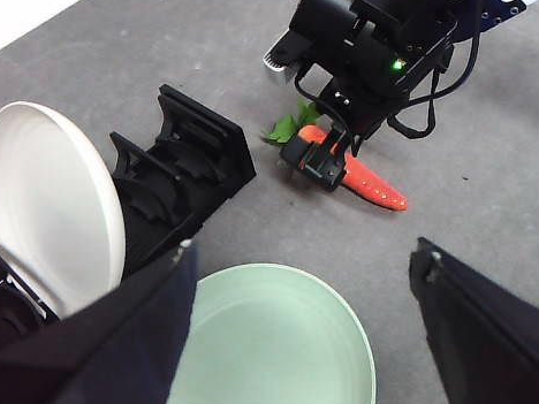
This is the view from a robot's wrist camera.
Q: I need to line up with the carrot at x=362, y=180. How far sideways?
A: Right by 5.7 cm.
Q: Up or down, in the image from the gripper's camera, to point the fingers at the green plate at x=278, y=352?
A: Down.
Q: Along the approach vector, what's the offset from the TCP to the green plate at x=278, y=352?
A: 24.4 cm.
Q: What is the depth gap between the gripper fingertips and the carrot at x=362, y=180, along the approach direction only?
A: 36.8 cm.
Q: left or right of the jaws: the green plate at x=278, y=352
A: Left.
